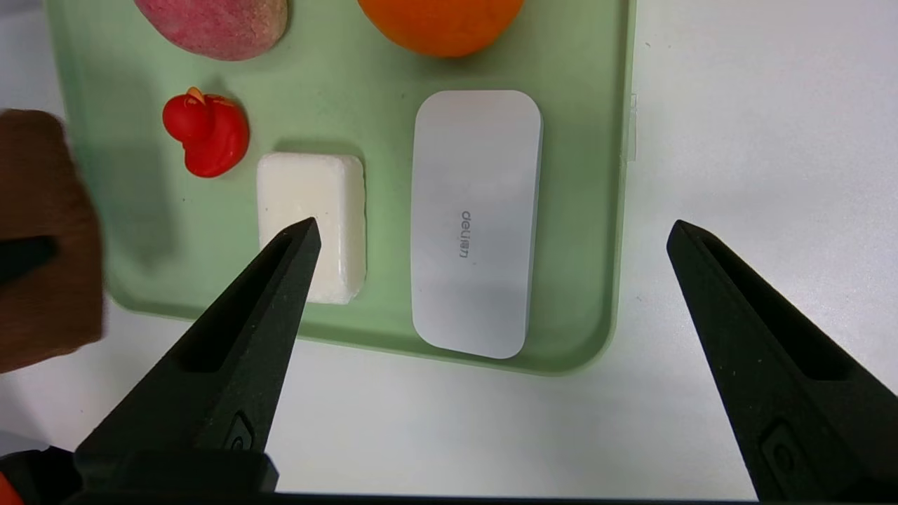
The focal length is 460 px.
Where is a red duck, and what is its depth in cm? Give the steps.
Location: (204, 120)
Opposite edges: (182, 143), (242, 111)
Apparent span = √((242 − 182)² + (143 − 111)²) = 68 px
Real span ≈ 3.9 cm
Depth = focal length × real span ÷ apparent span = 460 × 3.9 ÷ 68 = 26.4 cm
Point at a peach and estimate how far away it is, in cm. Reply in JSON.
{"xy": [229, 30], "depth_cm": 22.3}
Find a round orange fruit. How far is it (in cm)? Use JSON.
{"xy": [444, 29], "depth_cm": 17.7}
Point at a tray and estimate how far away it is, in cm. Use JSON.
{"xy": [332, 92], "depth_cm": 26.5}
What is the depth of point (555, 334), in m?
0.25
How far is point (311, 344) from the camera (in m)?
0.30
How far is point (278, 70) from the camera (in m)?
0.28
